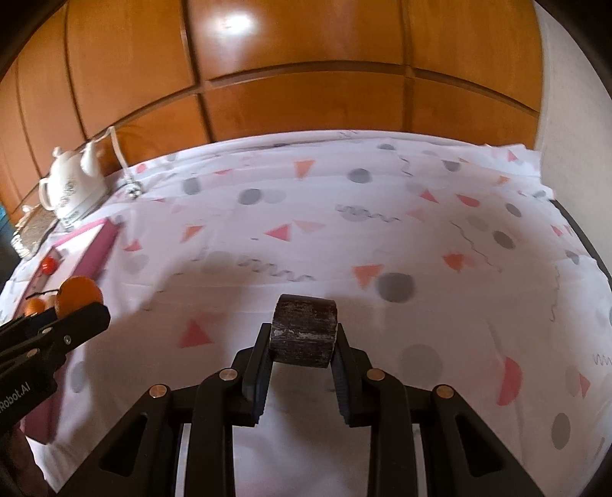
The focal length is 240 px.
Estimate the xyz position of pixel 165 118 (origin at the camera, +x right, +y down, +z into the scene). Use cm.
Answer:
(-28.3, -31.1, 36.1)

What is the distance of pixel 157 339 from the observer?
15.1cm

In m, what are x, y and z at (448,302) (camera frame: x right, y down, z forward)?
(0.112, 0.027, 0.152)

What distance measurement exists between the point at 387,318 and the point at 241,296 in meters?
0.109

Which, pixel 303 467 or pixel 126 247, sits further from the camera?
pixel 126 247

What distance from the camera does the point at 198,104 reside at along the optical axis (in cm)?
34.9

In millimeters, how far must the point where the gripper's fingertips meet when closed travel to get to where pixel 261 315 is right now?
45

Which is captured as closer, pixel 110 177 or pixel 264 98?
pixel 264 98

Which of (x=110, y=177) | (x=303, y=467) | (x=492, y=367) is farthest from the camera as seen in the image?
(x=110, y=177)

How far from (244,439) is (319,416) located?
4.5 cm

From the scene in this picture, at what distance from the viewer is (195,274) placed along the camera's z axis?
0.198m

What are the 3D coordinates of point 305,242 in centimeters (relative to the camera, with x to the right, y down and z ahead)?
(0.5, -2.2, 21.5)

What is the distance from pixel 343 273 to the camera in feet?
0.604

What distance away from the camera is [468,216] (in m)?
0.223

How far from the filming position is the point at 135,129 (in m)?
0.367

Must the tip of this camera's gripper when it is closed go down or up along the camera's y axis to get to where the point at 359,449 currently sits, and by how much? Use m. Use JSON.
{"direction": "down", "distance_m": 0.059}

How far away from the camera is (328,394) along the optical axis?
12.0 cm

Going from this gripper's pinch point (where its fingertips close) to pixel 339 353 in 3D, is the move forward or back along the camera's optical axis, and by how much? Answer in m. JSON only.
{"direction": "back", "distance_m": 0.034}

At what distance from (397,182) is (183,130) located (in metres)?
0.423

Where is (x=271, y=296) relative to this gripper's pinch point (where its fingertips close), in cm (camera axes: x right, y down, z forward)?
(-2.3, -1.4, 4.5)

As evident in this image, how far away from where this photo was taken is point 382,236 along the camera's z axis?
8.33 inches

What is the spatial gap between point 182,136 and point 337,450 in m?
0.547

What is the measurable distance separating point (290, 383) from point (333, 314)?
2.25 inches

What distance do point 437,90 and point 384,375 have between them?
48.5cm

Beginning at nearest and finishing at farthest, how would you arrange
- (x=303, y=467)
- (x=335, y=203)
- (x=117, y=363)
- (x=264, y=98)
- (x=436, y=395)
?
(x=436, y=395), (x=303, y=467), (x=117, y=363), (x=335, y=203), (x=264, y=98)

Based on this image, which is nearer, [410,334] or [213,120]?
[410,334]

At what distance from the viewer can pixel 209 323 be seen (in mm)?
161
